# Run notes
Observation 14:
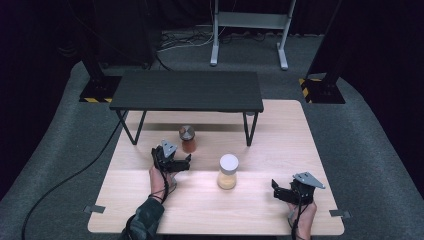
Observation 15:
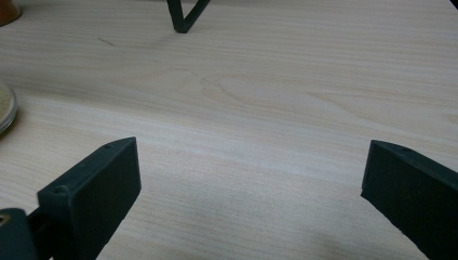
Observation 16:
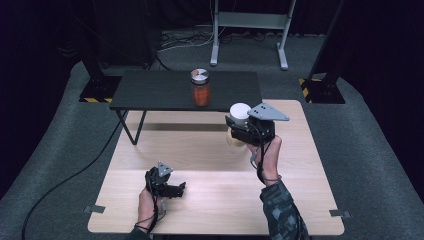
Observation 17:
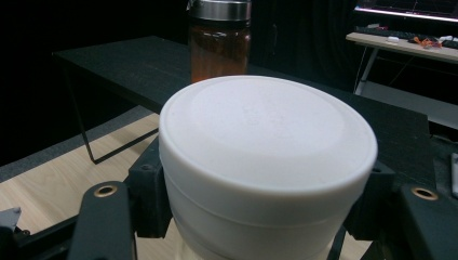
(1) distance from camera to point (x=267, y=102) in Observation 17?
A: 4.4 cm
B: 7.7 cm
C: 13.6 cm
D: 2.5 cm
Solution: B
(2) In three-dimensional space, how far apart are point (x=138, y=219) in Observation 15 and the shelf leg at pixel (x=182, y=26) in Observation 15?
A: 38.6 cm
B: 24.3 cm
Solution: B
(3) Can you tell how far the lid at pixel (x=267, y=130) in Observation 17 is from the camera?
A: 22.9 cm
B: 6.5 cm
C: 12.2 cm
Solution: B
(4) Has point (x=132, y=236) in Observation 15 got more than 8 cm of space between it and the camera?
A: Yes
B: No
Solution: A
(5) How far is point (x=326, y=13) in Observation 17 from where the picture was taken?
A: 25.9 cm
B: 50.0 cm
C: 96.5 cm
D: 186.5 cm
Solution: D
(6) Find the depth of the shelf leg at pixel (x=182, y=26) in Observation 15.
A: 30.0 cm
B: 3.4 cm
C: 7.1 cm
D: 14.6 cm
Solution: A
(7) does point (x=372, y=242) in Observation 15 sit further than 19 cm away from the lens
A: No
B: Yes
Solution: A
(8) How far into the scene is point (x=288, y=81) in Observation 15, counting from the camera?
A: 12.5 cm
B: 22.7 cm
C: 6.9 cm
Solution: B
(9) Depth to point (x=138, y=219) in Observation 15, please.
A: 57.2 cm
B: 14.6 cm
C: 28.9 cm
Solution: B
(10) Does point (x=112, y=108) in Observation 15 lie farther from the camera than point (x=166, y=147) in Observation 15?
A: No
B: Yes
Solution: B
